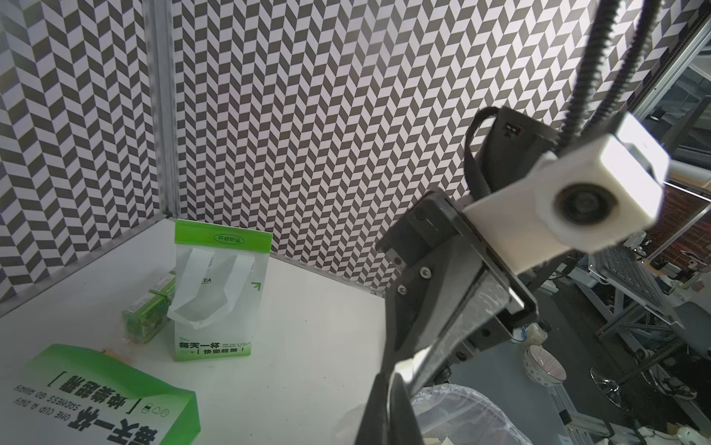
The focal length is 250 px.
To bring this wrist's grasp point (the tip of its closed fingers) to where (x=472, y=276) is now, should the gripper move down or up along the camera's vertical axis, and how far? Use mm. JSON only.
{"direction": "up", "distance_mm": 31}

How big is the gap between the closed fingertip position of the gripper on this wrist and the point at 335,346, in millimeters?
537

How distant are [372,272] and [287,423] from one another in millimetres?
451

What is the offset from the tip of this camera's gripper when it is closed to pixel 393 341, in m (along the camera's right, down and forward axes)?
(0.009, 0.000, 0.037)

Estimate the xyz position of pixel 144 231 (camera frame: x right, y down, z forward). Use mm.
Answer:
(-580, -17, 617)

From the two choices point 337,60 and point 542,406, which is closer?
point 337,60

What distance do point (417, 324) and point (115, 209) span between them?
70.3cm

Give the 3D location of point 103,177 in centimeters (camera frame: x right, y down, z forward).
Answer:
(-52.8, -11.2, 48.0)

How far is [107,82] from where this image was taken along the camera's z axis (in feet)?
1.41

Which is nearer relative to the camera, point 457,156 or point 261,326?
point 261,326

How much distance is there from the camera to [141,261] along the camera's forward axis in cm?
55.7

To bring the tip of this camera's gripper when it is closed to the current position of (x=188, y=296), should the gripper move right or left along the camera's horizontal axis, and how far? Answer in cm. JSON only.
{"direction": "left", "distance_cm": 27.7}

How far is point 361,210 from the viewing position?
0.71 m

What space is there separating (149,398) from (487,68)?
777 mm

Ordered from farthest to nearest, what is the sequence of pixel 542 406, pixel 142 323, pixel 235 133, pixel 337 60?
pixel 542 406
pixel 235 133
pixel 337 60
pixel 142 323

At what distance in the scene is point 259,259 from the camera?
15.34 inches

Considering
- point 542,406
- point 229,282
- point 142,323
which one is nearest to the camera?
point 229,282

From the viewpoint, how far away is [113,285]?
1.634 ft

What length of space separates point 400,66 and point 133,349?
2.363 feet

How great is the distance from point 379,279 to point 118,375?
24.38 inches

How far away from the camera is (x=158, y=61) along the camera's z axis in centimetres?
50.1

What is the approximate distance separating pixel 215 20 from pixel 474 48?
0.53 m

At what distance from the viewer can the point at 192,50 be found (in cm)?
52.7

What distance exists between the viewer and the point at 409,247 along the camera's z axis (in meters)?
0.18

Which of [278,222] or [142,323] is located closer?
[142,323]

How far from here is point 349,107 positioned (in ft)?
1.90

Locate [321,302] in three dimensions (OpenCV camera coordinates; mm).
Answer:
(-149, 160, 667)
